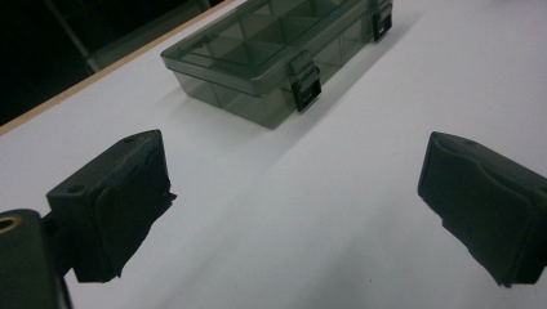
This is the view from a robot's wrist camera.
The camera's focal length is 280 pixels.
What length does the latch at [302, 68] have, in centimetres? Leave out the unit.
4.0
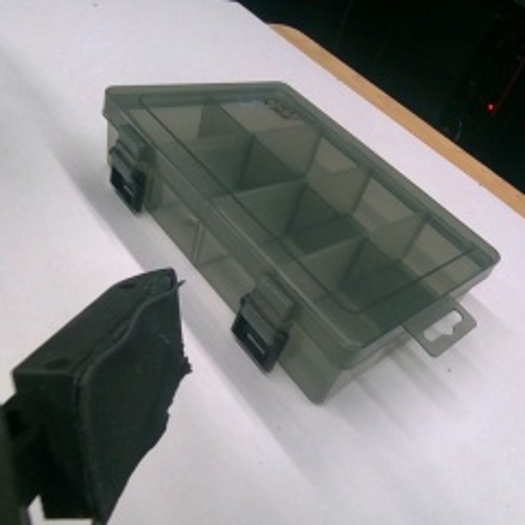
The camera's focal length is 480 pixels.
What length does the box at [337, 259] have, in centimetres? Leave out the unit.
21.6
